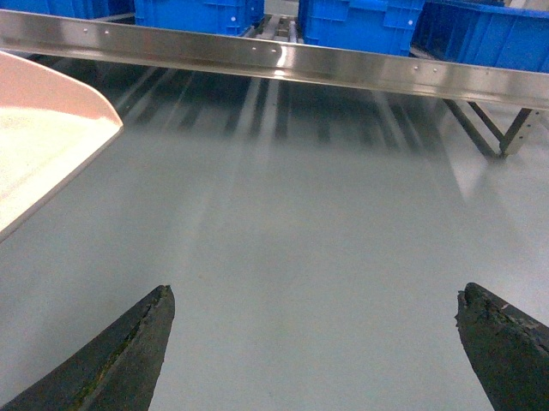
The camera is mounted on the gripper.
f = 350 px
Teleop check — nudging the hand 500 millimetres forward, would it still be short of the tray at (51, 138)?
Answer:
nope
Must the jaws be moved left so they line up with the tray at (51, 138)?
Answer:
yep
